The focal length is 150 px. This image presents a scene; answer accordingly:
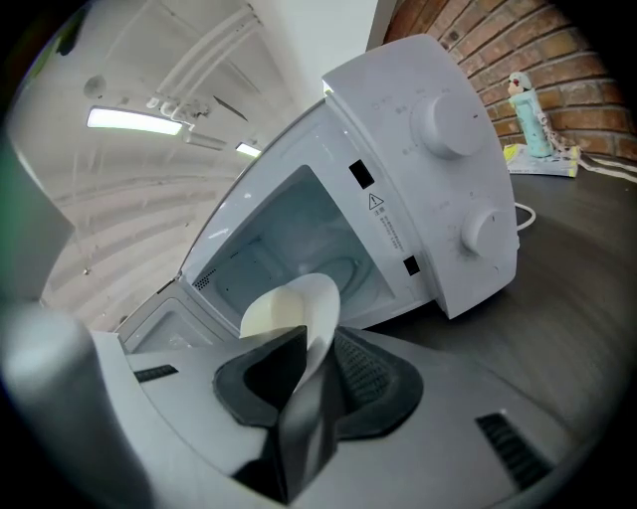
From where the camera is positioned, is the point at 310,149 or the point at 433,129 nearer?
the point at 433,129

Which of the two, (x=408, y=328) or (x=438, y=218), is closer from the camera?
(x=438, y=218)

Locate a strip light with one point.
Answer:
(134, 119)

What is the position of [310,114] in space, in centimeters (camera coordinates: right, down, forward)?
(-0.9, -11.0, 9.5)

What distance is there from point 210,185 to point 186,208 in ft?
3.07

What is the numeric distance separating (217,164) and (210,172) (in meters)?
0.27

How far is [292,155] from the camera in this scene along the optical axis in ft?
0.37

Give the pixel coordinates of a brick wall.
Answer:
(519, 41)

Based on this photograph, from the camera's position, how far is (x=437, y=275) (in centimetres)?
11.1

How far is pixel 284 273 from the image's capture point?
0.46m

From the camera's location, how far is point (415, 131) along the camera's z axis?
6.6cm

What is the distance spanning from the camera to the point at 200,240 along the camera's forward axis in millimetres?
167

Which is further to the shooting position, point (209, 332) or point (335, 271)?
point (335, 271)

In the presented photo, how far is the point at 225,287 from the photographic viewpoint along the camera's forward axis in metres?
0.28

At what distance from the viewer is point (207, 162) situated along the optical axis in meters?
2.66

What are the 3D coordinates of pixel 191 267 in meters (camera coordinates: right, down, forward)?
(-0.207, 0.025, 0.196)

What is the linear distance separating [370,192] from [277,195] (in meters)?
0.09

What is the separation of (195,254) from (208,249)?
3.6 cm

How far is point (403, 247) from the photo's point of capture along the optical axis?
0.13m
